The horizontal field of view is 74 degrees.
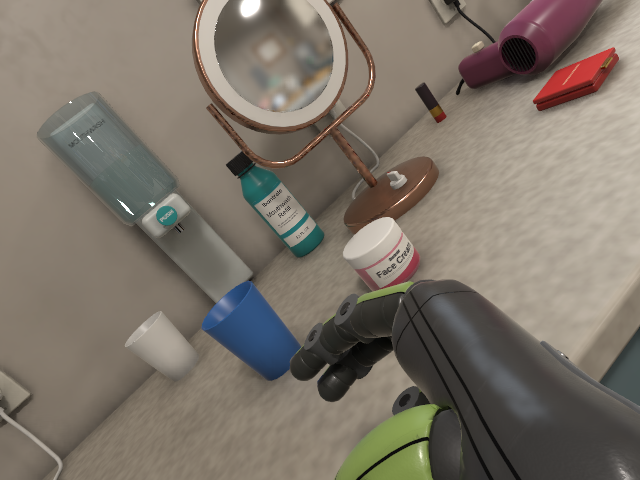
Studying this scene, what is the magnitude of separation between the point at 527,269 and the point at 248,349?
252 mm

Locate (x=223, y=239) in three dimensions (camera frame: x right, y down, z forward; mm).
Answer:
(-168, -1, 740)

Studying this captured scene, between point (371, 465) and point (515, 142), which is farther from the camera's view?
point (515, 142)

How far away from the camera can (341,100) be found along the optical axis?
80.4cm

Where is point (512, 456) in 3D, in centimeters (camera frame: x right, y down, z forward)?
(3.3, 3.7, 7.2)

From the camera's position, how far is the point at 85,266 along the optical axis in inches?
26.21

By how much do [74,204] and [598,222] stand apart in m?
0.675

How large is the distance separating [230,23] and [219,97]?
0.295 feet

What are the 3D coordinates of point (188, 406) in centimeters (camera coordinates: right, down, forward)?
(-15.7, 19.9, 51.0)

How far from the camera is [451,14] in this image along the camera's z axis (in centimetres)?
86.9

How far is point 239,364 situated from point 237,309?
0.478 feet

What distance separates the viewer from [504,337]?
0.101 meters

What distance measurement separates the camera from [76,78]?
645 mm

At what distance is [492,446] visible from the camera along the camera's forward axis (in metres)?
0.076

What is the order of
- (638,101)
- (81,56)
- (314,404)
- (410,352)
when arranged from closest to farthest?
(410,352) < (314,404) < (638,101) < (81,56)

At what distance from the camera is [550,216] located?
1.107 feet

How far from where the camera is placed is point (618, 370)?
0.845 ft

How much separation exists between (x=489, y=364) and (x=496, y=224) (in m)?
0.314

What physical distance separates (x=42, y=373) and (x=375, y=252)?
1.898ft

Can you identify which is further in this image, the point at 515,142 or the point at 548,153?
the point at 515,142

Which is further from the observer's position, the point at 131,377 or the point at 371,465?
the point at 131,377

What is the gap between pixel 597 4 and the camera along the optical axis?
60.4 cm

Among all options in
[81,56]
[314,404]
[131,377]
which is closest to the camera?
[314,404]
